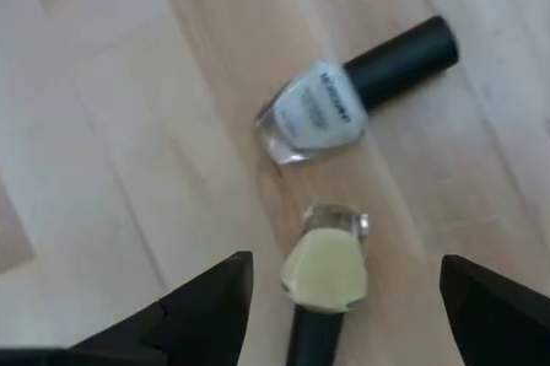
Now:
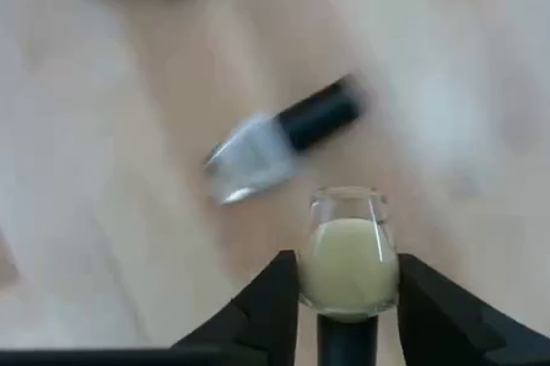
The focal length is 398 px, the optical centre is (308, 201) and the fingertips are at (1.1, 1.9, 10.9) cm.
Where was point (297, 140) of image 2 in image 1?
[370, 94]
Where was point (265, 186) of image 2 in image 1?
[329, 148]
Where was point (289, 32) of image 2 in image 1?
out of view
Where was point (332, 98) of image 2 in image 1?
[429, 37]
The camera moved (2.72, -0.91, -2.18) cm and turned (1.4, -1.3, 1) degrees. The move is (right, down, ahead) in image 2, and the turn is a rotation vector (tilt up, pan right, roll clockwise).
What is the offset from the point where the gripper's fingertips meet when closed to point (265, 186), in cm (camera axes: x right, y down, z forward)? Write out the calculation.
In image 1: (329, 148)
Lens distortion: small
With the camera's turn undone = (329, 148) rotated by (-1.4, 1.3, -1) degrees = (337, 157)
Parallax in x = 337 − 265 = 72 px
Pixels from centre = 337 − 308 = 29 px
Depth = (focal length × move right − pixels from centre × move ahead) / parallax = (398 × 2.72 − 29 × (-2.18)) / 72 = (1082.56 − (-63.22)) / 72 = 1145.78 / 72 = 15.9 cm
Right of the camera = (x − centre x) × depth / focal length = (265 − 308) × 15.9 / 398 = -1.7 cm
Down from the camera = (y − centre y) × depth / focal length = (186 − 201) × 15.9 / 398 = -0.6 cm
From the fingertips = (right, down, depth) − fingertips = (-1.7, -0.6, 15.9) − (1.1, 1.9, 10.9) = (-2.8, -2.5, 5.0) cm
Would closing now pinch that exact spot? no
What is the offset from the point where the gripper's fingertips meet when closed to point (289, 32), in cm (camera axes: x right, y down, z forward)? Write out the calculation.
In image 1: out of view, so can't triangulate
Depth ≈ 15.6 cm
Right of the camera = (x − centre x) × depth / focal length = (289 − 308) × 15.6 / 398 = -0.7 cm
Down from the camera = (y − centre y) × depth / focal length = (32 − 201) × 15.6 / 398 = -6.6 cm
From the fingertips = (right, down, depth) − fingertips = (-0.7, -6.6, 15.6) − (1.1, 1.9, 10.9) = (-1.8, -8.5, 4.7) cm
Would closing now pinch that exact spot? no
